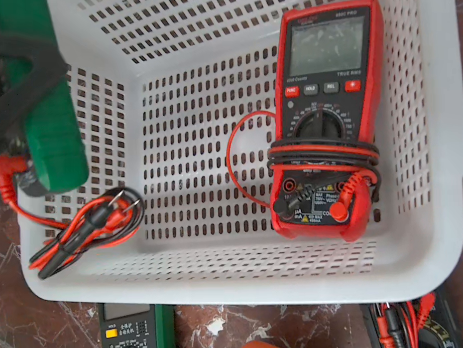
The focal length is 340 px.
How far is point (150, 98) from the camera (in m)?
0.384
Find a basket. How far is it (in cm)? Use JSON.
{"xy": [166, 17], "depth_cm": 32.3}
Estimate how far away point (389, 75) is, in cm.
27.2
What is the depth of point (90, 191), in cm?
34.5
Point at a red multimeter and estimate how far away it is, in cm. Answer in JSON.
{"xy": [322, 154], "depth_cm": 23.6}
